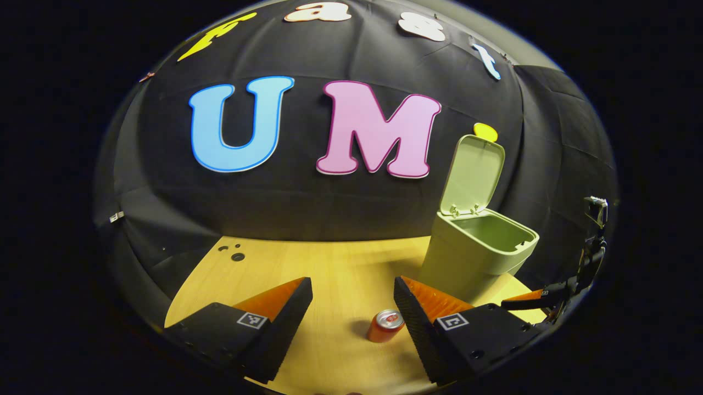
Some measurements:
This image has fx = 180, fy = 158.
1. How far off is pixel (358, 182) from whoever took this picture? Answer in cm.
52.8 centimetres, roughly.
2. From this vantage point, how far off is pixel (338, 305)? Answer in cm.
Around 38.0 centimetres.
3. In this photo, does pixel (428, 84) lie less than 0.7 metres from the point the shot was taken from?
Yes
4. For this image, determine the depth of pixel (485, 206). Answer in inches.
Its depth is about 15.0 inches.
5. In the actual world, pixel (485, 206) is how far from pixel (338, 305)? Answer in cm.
It comes to 49.2 centimetres.
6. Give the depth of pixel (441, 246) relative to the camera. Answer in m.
The depth is 0.303 metres.
